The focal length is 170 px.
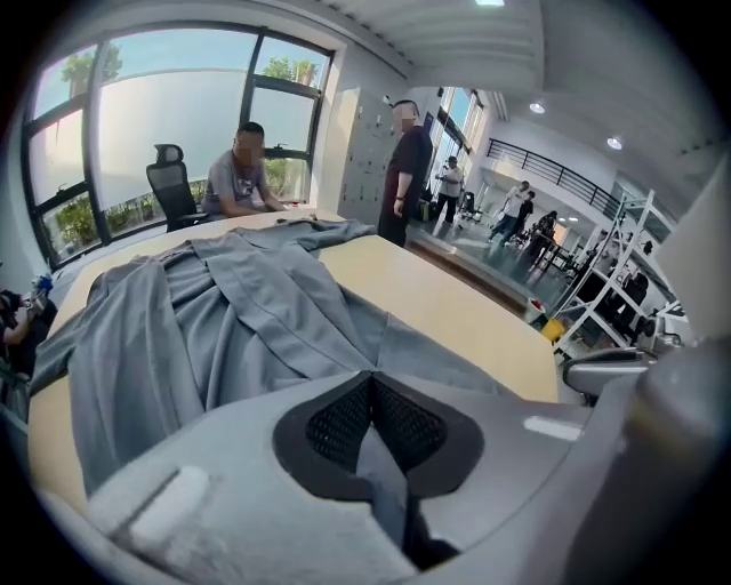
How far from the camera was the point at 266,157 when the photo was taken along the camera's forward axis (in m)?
1.554

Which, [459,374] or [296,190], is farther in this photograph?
[296,190]

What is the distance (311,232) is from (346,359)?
0.382 m

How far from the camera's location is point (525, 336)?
31.0 centimetres

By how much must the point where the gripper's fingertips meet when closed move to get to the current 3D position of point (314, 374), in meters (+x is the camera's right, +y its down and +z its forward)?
(-0.064, 0.037, 0.055)

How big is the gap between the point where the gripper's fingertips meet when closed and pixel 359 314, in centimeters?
14.9

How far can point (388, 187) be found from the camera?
117.1cm

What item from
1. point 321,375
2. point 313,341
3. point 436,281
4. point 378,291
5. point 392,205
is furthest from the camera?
point 392,205

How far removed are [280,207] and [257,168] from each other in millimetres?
353

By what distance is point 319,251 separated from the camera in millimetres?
408

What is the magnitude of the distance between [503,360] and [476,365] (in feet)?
0.232

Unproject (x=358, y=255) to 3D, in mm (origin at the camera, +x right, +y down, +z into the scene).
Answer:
(-26, -83, 436)

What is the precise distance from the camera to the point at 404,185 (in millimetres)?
1077

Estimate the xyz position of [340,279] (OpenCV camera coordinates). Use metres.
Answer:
(-0.054, -0.017, 0.338)

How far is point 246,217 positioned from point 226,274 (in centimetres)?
39.9

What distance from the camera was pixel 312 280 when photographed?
26.9cm

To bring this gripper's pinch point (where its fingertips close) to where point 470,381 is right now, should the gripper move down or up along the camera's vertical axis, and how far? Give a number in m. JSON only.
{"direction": "down", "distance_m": 0.073}

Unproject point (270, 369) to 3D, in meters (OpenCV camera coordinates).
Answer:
(-0.103, 0.086, 0.156)

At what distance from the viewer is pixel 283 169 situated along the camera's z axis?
1828mm

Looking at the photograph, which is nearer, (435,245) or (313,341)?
(313,341)

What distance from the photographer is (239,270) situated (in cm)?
26.6

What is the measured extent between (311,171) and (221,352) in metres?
2.525

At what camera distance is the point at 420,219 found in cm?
329.1

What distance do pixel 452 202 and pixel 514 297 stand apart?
2.833 metres

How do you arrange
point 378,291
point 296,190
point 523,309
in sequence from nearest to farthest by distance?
point 378,291, point 523,309, point 296,190

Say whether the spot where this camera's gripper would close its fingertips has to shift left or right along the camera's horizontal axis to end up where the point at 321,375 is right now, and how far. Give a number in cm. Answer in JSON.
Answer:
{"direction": "left", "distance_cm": 5.7}

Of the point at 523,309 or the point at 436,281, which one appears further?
the point at 523,309
